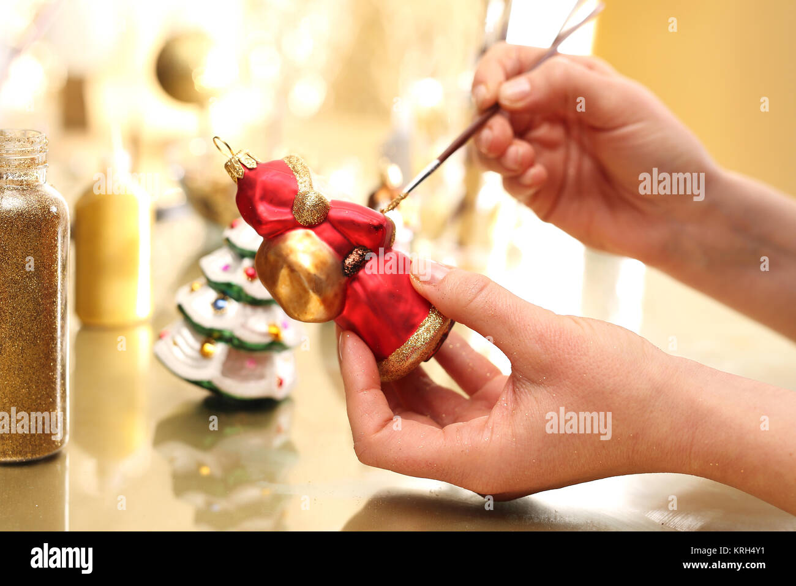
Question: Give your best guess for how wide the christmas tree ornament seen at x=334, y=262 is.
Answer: 0.055 m

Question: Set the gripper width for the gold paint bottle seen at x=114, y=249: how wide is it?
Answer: 0.040 m

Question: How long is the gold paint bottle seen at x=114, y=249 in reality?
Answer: 0.094 m

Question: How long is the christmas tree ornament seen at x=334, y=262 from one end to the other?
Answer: 0.124 m

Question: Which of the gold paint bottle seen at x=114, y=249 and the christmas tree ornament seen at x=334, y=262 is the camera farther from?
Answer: the gold paint bottle

